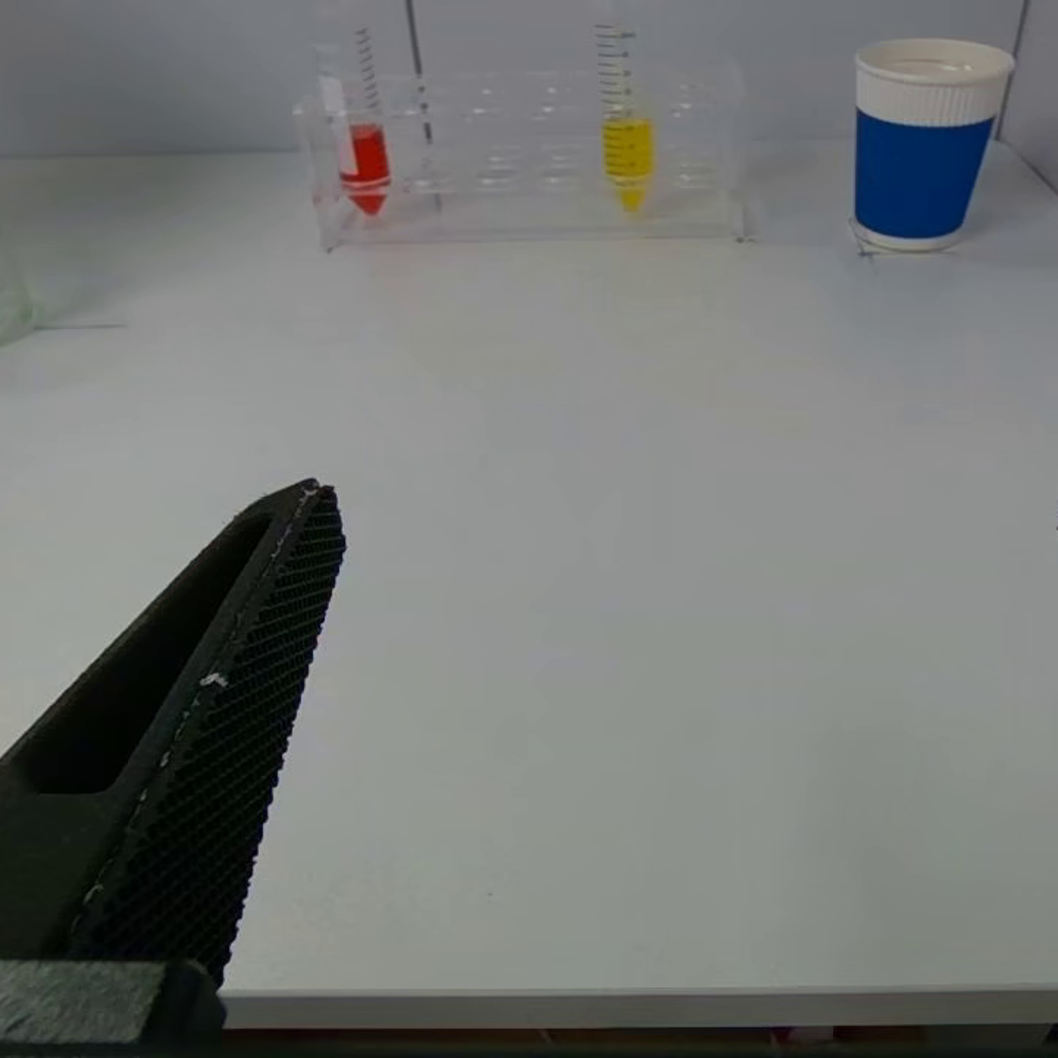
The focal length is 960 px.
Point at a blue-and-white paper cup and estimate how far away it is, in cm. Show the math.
Location: (932, 83)
Endpoints: (855, 143), (985, 145)
Size in pixels = √((985 - 855)² + (145 - 143)²) = 130 px
Actual size ≈ 6.3 cm
Depth = focal length × actual size / size in pixels = 960 × 6.3 / 130 = 46.5 cm
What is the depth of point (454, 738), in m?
0.268
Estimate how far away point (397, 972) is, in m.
0.216
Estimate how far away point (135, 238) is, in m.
0.553
